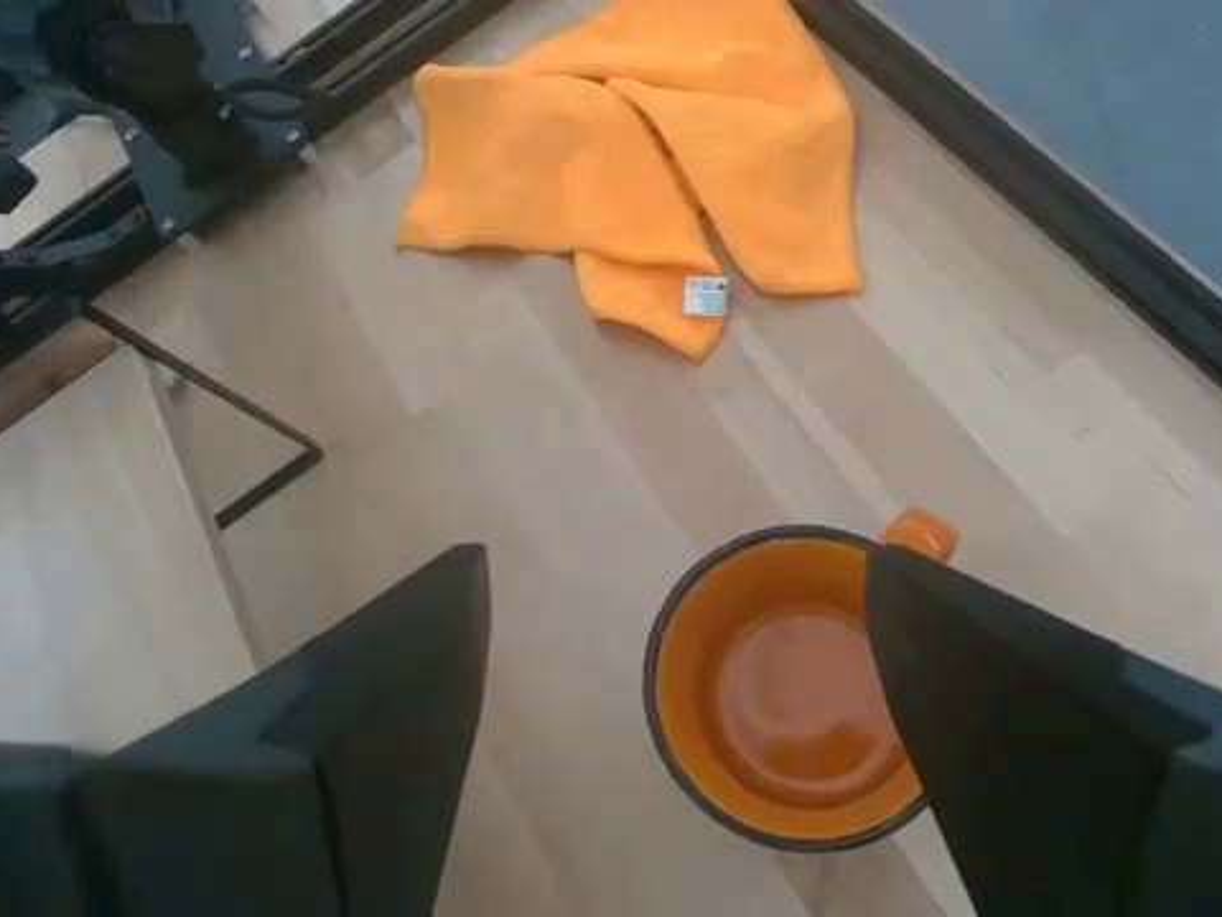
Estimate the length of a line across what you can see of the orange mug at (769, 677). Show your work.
True size ≈ 10.9 cm
Endpoints: (742, 538), (804, 848)
Size in the image = √((804 − 742)² + (848 − 538)²) = 316 px
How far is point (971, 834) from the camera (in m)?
0.08
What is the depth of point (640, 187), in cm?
47.7
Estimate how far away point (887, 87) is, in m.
0.48
